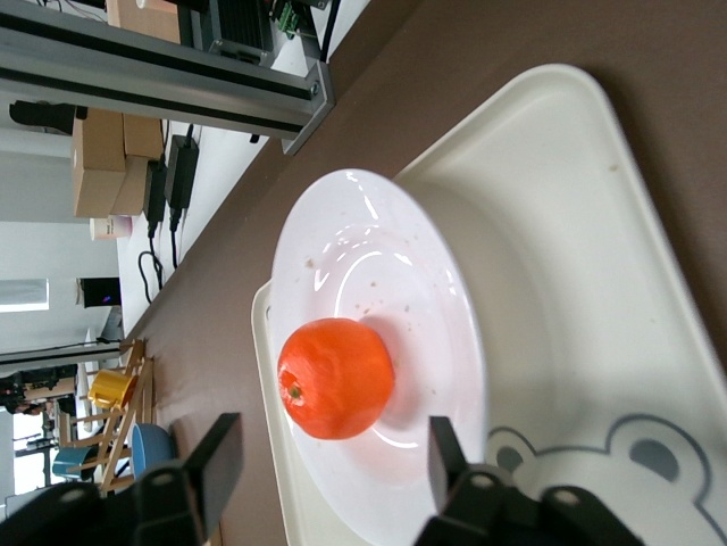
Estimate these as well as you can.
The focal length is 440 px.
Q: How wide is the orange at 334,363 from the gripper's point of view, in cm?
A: Just about 6.9 cm.
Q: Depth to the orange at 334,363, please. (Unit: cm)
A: Depth: 25.2 cm.
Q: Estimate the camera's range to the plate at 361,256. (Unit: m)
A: I'd estimate 0.314 m.
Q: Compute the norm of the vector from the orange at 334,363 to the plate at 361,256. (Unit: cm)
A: About 9.1 cm, straight-line.
